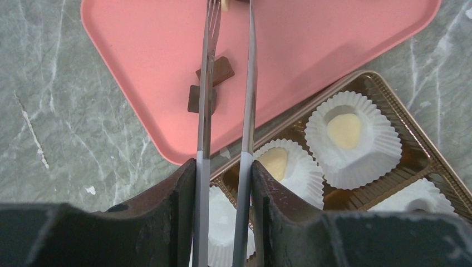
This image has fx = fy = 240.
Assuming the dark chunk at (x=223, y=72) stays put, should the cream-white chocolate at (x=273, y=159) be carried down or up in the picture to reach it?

Up.

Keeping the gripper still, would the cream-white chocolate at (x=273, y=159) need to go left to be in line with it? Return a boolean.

True

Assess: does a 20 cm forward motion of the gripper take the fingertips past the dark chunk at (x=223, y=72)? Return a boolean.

True

